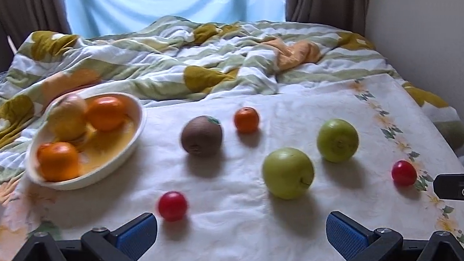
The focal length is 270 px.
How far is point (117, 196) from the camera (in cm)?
28.8
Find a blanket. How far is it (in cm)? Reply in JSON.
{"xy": [70, 64], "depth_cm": 80.6}
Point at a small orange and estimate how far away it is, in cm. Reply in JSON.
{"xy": [245, 120], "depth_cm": 34.7}
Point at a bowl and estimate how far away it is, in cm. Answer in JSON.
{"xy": [135, 110], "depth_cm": 37.0}
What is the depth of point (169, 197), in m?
0.26
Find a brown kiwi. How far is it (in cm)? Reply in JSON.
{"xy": [201, 136], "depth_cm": 30.9}
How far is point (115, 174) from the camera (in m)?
0.31
